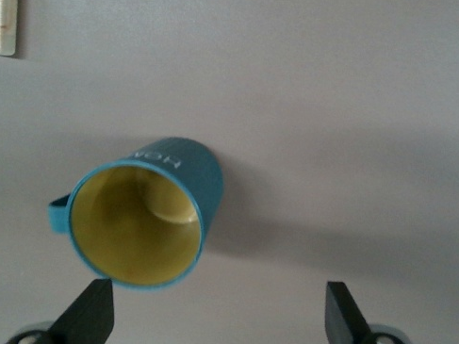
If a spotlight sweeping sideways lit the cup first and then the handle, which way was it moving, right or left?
left
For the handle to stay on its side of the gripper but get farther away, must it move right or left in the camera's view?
left
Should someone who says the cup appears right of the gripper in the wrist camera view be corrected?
yes
